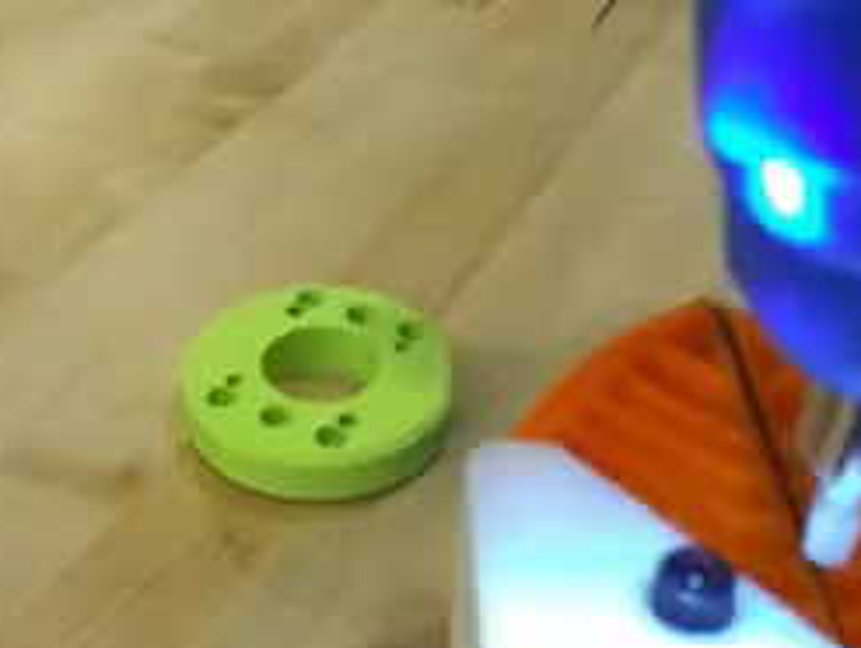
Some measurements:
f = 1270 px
Looking at the green disc @ x=320, y=369, how wide is it (meters)? 0.085 m, roughly.
